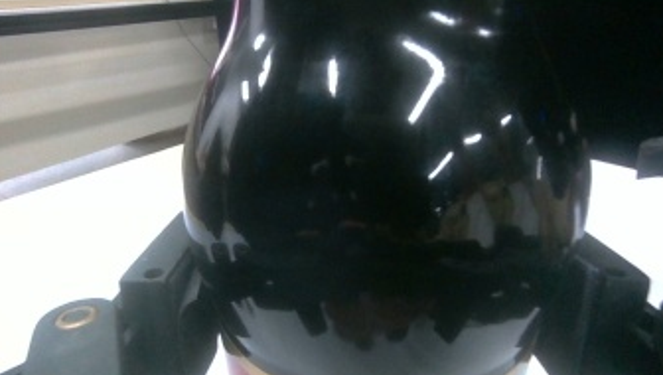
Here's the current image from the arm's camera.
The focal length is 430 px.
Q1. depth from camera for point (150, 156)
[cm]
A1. 48.9

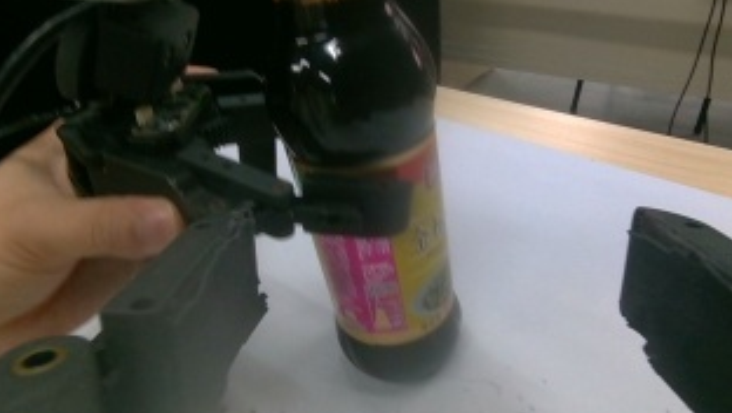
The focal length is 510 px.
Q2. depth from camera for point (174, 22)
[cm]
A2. 18.4

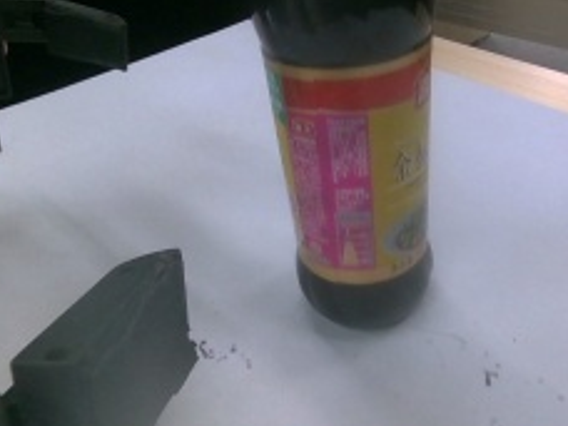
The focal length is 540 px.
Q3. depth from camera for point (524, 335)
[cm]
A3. 23.5

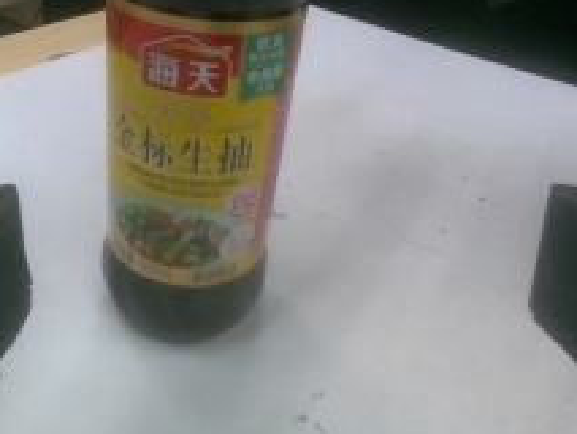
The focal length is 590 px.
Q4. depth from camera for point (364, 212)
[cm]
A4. 32.0

